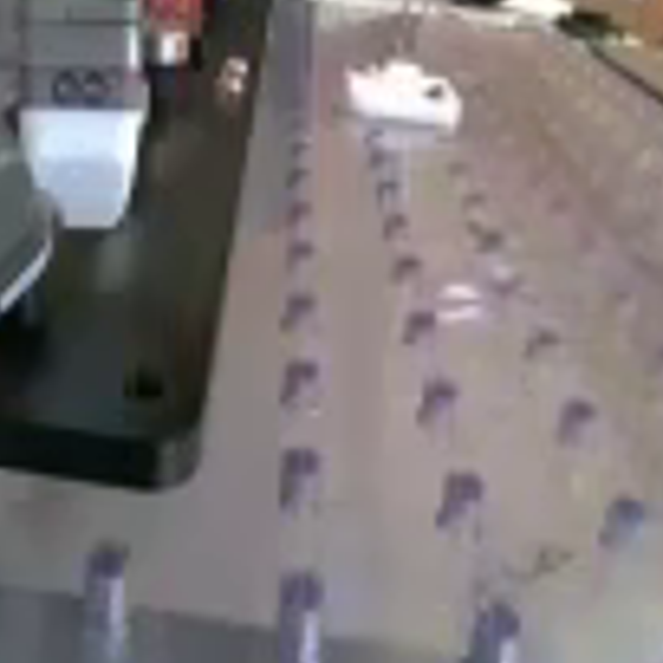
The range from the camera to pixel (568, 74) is 17.2 inches.
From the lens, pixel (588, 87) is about 16.3 inches away.
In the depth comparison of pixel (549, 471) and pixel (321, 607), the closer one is pixel (321, 607).
